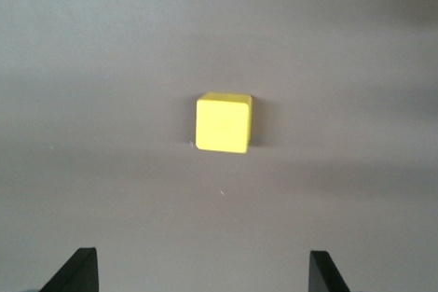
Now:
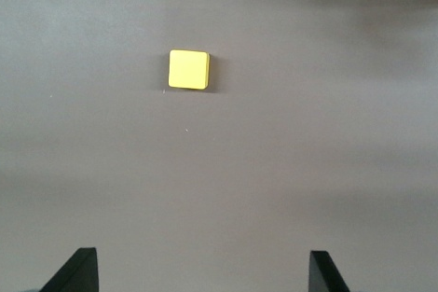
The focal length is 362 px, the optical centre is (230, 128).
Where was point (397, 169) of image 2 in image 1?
out of view
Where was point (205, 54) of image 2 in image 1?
[246, 104]
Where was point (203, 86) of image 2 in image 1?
[243, 148]
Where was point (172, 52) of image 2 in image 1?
[200, 102]
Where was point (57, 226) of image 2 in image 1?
out of view
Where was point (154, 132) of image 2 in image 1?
[179, 194]
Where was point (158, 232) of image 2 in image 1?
out of view
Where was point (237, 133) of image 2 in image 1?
[288, 199]
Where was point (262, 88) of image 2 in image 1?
[324, 141]
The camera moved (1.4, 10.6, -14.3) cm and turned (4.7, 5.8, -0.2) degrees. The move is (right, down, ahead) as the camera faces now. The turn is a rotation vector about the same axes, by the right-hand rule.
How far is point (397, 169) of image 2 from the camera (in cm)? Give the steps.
In image 1: out of view, so can't triangulate
Depth by eye ~ 55.3 cm
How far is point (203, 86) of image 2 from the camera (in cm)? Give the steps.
In image 1: (243, 148)
Lens distortion: small
Corrected for the turn = (243, 148) rotated by (-4.7, -5.8, 0.2) degrees = (206, 178)
Parallax in y = 178 - 86 = 92 px
Pixels from centre = 178 - 128 = 50 px
Depth = (focal length * move down - pixels from centre * move ahead) / parallax = (362 * 10.6 - 50 * (-14.3)) / 92 = (3837.2 - (-715)) / 92 = 4552.2 / 92 = 49.5 cm
